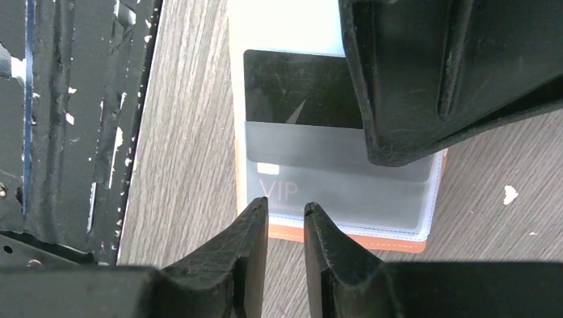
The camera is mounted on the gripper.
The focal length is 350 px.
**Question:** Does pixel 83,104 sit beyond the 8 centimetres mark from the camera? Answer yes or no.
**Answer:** Yes.

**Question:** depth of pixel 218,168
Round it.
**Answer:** About 19 centimetres.

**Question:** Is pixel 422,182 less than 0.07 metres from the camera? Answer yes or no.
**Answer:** No.

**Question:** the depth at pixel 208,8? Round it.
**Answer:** Around 16 centimetres.

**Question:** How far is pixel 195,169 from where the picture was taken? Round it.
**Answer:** It's about 19 centimetres away.

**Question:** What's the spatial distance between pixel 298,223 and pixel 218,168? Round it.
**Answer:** About 5 centimetres, straight-line.

